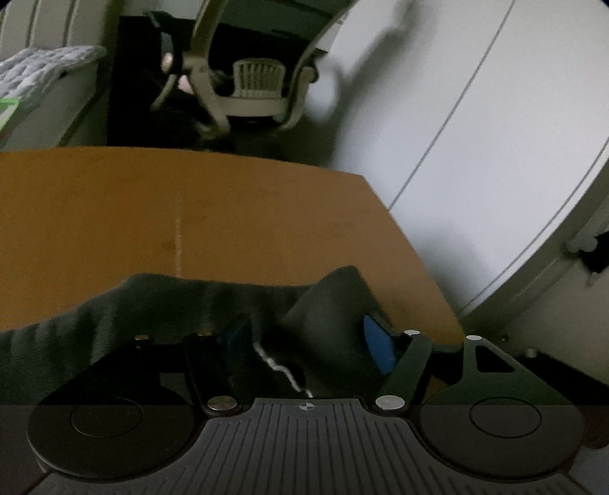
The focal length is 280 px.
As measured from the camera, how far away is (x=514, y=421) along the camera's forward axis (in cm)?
4.4

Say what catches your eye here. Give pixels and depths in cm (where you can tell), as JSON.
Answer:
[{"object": "white drawstring", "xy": [282, 368]}, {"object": "dark grey-green garment", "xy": [152, 312], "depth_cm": 14.6}, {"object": "wooden table", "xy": [190, 209], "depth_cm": 24.3}, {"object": "white wall", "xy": [476, 152], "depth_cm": 56.6}, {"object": "beige office chair", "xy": [259, 87], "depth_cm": 70.6}]

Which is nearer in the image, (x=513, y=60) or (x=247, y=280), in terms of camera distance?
(x=247, y=280)

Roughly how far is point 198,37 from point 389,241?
63.0cm

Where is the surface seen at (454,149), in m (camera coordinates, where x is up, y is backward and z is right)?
(0.261, -0.620, 0.377)

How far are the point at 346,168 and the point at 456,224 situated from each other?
504mm

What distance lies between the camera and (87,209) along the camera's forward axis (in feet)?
0.633

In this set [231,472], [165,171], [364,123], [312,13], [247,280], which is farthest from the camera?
[364,123]

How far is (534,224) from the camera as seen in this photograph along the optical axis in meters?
0.451

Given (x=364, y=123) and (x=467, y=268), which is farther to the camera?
(x=364, y=123)

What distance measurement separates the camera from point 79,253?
166 millimetres

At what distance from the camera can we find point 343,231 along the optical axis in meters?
0.308

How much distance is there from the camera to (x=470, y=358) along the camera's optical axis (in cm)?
7.6

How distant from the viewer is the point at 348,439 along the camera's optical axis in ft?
0.161

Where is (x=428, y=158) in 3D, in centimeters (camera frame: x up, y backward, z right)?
(25.3, -69.7, 33.5)

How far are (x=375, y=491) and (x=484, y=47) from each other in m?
0.835

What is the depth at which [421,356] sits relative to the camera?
8.1 centimetres

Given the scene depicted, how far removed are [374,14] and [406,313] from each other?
111.0cm
